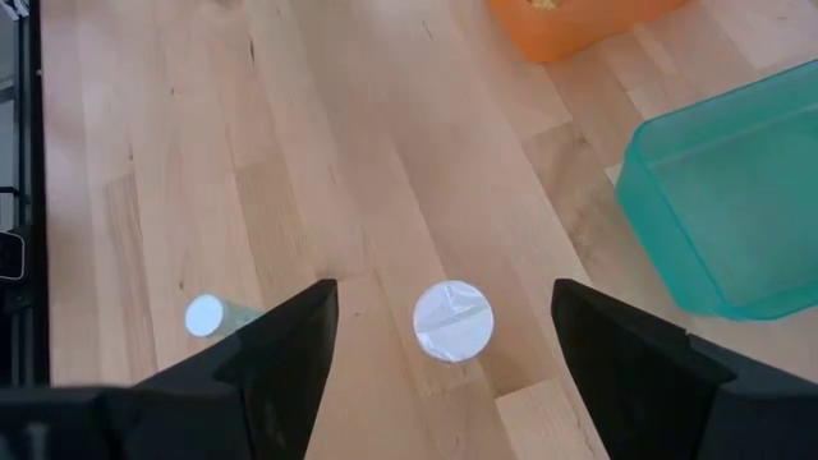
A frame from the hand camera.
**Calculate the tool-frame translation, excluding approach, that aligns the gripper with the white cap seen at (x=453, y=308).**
Right by 0.015 m, down by 0.070 m

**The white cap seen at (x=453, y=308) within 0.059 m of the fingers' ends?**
No

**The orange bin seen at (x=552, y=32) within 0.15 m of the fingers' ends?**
No

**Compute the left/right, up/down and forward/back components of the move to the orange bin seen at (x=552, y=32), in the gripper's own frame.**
Right by 0.102 m, up by 0.086 m, forward by 0.260 m

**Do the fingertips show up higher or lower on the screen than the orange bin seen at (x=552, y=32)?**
Lower

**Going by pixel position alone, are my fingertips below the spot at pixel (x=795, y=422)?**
No

